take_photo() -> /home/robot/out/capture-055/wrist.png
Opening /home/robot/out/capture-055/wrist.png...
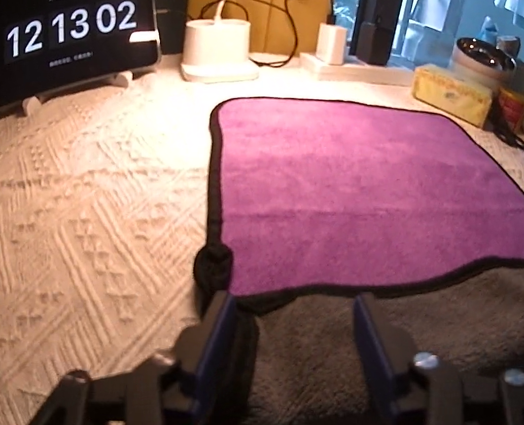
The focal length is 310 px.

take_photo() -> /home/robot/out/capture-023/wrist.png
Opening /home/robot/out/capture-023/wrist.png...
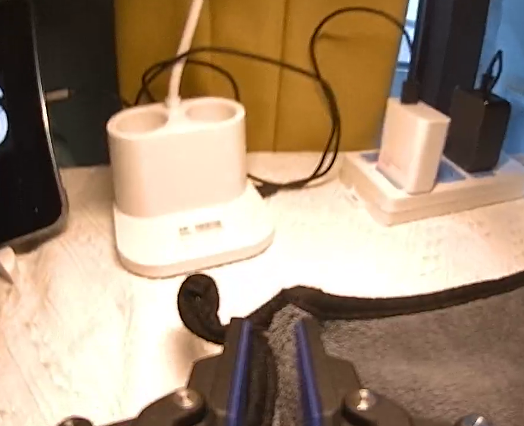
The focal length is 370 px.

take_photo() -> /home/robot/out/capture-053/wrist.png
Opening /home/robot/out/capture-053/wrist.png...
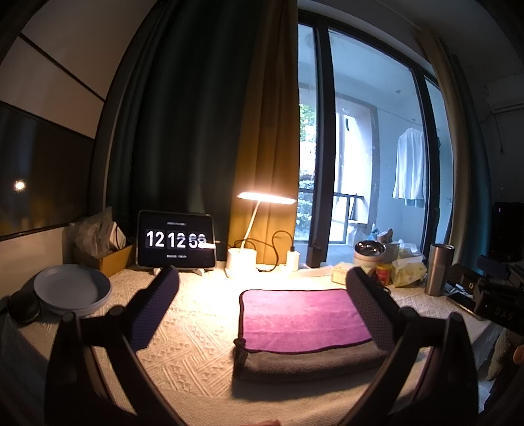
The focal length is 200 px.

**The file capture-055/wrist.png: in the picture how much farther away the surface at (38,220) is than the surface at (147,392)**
10.8 cm

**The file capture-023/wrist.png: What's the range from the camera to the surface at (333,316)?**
13.6 cm

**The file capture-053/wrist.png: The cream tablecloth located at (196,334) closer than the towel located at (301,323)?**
yes

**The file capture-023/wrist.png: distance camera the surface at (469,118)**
26.3 cm

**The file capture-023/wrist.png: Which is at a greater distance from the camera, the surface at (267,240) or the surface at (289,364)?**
the surface at (267,240)

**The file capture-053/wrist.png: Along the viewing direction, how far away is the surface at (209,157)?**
63.3 cm

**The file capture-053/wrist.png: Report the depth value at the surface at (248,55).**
62.1 cm

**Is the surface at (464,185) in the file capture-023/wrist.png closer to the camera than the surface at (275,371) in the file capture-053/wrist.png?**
no

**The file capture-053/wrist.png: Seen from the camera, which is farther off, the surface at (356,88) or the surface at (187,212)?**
the surface at (356,88)

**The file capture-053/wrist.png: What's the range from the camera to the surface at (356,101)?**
210.8 cm

